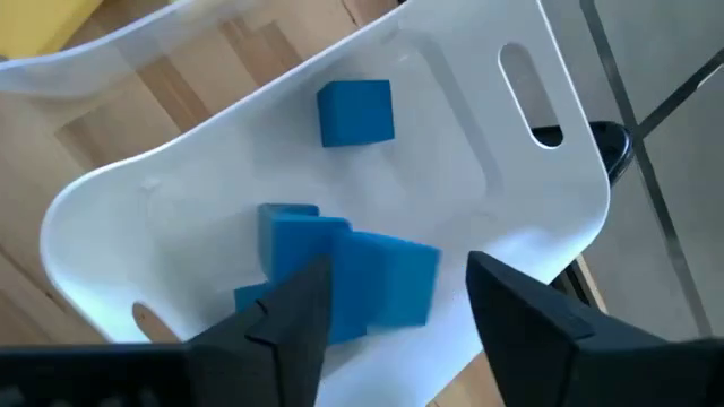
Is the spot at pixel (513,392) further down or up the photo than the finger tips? Down
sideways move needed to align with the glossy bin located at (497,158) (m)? Right 0.069 m
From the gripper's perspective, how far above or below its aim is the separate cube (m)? Up 0.036 m
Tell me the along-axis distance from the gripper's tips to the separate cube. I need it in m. Approximately 0.085 m
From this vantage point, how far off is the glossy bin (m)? Approximately 0.228 m
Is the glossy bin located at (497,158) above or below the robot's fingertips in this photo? Above
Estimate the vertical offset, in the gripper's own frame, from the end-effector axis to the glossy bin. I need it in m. Up 0.002 m
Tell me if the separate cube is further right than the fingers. No
